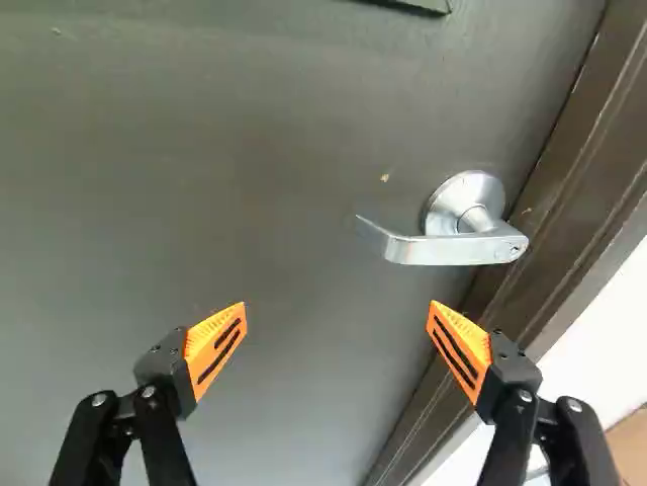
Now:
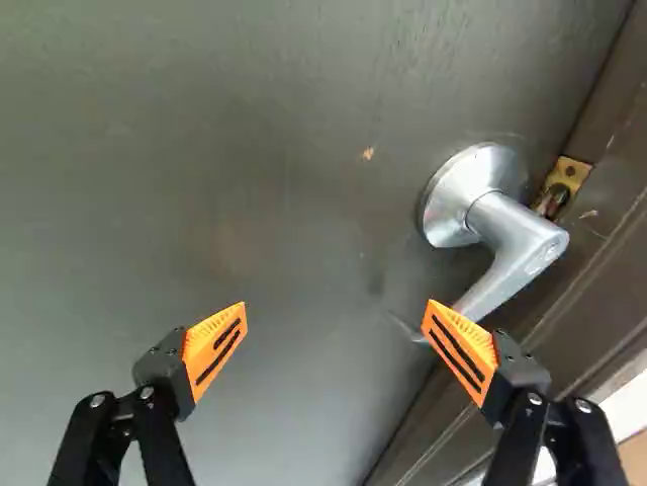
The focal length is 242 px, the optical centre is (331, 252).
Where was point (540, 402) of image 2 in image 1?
on the gripper
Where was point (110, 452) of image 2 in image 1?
on the gripper
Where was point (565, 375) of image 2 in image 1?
[518, 326]
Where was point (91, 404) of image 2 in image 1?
on the gripper
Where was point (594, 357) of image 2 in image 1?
[535, 310]
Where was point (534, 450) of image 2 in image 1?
on the gripper
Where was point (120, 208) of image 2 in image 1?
[232, 202]
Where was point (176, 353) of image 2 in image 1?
on the gripper
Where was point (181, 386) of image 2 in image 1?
on the gripper
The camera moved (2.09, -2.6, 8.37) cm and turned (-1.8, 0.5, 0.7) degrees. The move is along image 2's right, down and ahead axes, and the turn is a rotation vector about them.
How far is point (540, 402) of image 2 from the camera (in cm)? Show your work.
Same point in image 1: it moves with the camera, so can't triangulate
Depth ~ 10.4 cm
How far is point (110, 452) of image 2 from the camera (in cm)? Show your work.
Same point in image 1: it moves with the camera, so can't triangulate
Depth ~ 9.5 cm
